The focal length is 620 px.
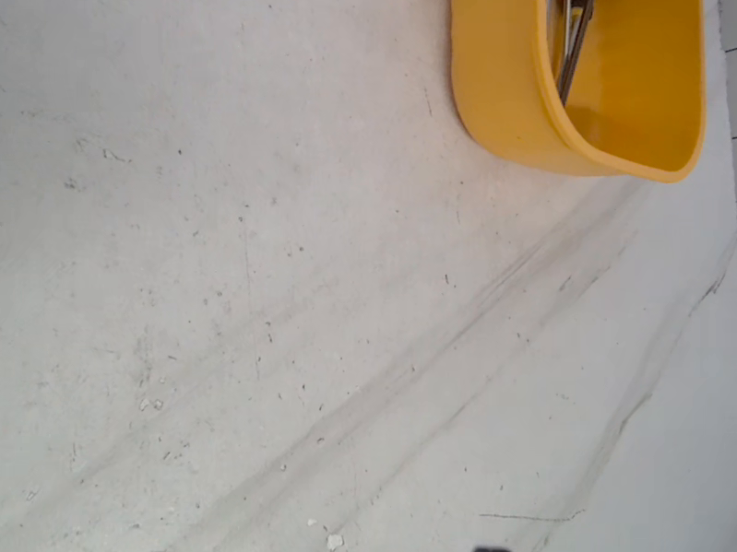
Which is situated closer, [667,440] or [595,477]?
[595,477]

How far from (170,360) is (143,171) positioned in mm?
65

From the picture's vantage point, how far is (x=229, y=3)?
23.8 cm

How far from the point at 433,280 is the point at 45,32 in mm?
203

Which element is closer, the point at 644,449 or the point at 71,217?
the point at 71,217

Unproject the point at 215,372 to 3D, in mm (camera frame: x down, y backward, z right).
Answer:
(34, -237, -59)

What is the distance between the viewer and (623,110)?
39.5cm

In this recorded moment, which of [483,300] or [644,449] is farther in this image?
[644,449]

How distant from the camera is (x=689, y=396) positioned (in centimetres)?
50.9

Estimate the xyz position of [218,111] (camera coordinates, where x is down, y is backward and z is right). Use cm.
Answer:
(-6.1, -23.6, -5.9)

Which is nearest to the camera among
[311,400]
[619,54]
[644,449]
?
[311,400]

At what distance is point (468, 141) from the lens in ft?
1.104

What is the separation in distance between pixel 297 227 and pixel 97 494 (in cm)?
12.1

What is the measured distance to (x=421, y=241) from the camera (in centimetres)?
31.2

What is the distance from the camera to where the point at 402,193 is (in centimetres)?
30.4

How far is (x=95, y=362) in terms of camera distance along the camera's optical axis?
0.674 feet

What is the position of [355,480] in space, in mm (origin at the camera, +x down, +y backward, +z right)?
(84, -285, -7)

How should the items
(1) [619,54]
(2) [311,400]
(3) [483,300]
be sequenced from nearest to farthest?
(2) [311,400] → (3) [483,300] → (1) [619,54]

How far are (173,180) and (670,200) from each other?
0.399m

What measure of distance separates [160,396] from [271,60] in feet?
0.439

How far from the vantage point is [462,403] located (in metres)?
0.333

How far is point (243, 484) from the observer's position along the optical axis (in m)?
0.245

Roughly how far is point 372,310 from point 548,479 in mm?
166
